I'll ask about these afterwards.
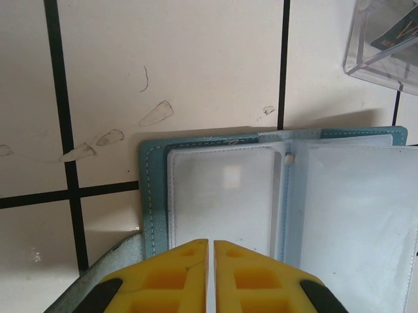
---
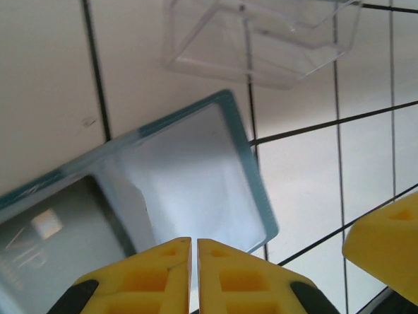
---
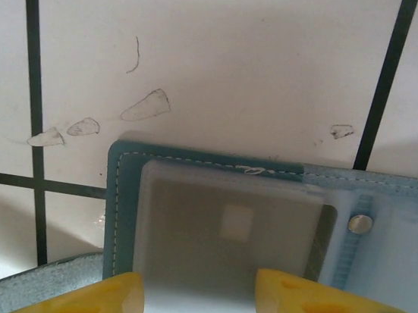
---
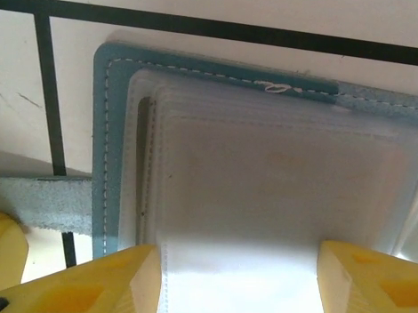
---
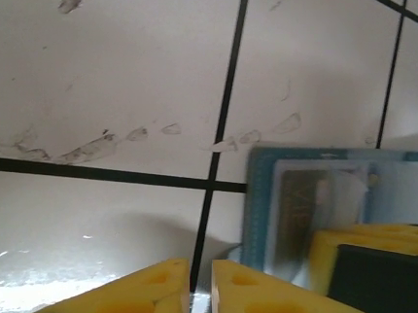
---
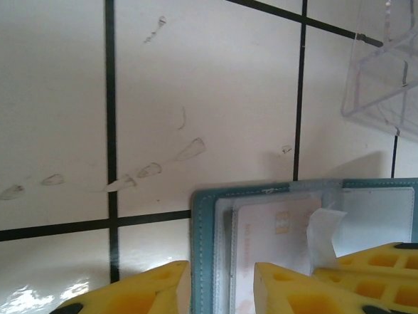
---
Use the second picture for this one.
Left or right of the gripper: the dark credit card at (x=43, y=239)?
left
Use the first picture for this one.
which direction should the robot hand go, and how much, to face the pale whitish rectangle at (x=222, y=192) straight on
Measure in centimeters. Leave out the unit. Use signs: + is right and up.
0.5, 0.4
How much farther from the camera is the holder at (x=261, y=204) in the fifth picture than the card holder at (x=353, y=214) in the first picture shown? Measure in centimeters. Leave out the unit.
3.3
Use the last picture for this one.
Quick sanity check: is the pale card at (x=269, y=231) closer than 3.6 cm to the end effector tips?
no
